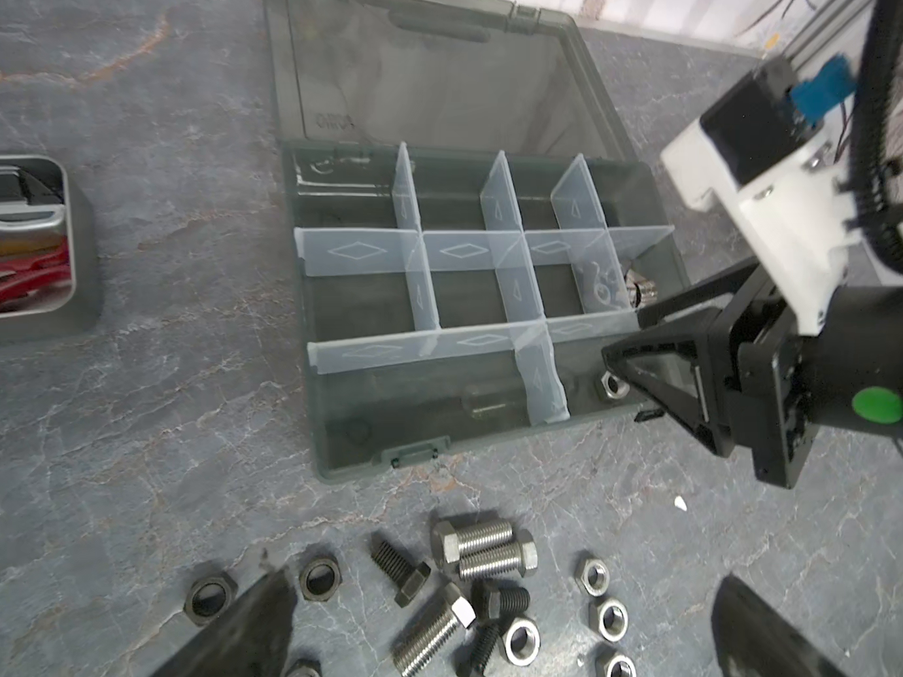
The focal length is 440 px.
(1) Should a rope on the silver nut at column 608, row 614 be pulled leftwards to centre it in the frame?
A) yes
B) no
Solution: A
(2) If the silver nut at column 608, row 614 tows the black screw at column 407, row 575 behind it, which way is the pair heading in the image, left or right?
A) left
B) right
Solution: B
